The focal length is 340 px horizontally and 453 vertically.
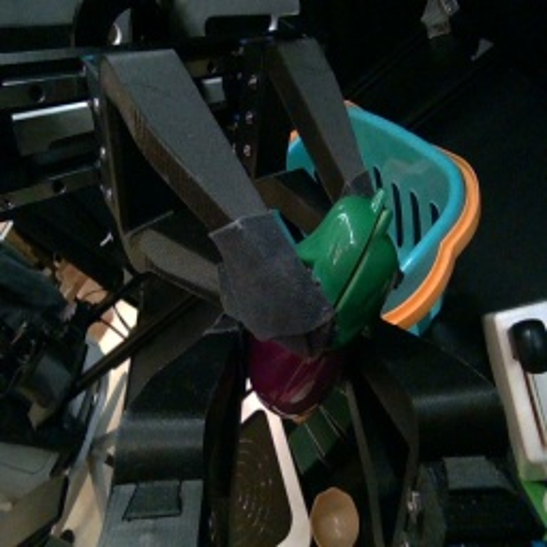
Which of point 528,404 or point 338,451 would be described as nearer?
point 528,404

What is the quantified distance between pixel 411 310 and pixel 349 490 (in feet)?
0.562

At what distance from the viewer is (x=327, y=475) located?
1.241 feet

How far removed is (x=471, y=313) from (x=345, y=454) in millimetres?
189

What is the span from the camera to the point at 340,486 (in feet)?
1.216

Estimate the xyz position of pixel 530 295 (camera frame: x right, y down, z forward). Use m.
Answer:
(0.278, 0.017, 0.358)

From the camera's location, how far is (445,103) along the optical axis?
57.5 cm

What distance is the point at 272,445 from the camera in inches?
16.68

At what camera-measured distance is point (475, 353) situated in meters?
0.360

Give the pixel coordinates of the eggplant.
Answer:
[300,368]

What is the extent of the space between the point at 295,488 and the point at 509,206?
1.223 ft

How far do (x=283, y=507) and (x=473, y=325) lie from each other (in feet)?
0.865

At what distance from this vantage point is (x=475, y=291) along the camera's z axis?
1.287ft

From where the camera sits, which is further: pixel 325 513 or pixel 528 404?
pixel 325 513

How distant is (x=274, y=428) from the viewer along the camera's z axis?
1.420 feet

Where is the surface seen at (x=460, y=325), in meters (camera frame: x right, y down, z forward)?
(0.215, 0.044, 0.383)

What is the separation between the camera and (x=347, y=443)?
0.372m
